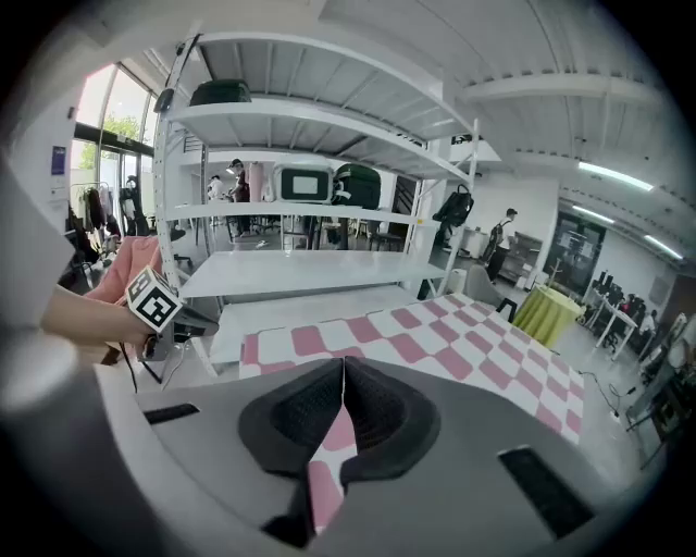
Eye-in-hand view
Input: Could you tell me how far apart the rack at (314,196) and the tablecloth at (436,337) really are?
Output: 31.0 inches
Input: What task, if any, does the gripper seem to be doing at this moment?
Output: No clear task; it's empty, facing a shelf and table
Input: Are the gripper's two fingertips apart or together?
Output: Together; the gripper is closed
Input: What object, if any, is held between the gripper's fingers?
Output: Nothing
